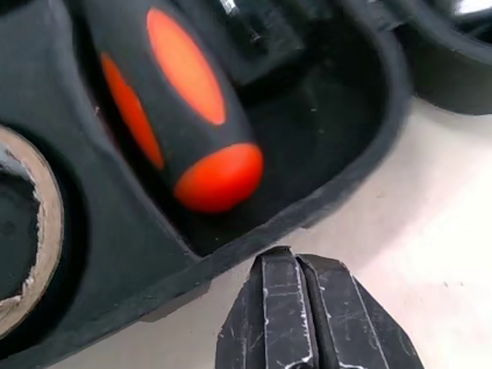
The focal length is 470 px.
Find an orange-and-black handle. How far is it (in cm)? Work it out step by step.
Pixel: (182, 111)
Edge pixels: (121, 112), (211, 57)
Size in the image = √((211 − 121)² + (112 − 57)²) = 105 px
Actual size ≈ 2.6 cm
Distance from the camera = focal length × actual size / size in the image = 470 × 2.6 / 105 = 11.6 cm
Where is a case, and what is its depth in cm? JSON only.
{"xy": [327, 93], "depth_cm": 13.2}
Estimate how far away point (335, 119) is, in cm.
13.0
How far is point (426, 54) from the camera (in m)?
0.123
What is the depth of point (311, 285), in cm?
8.2
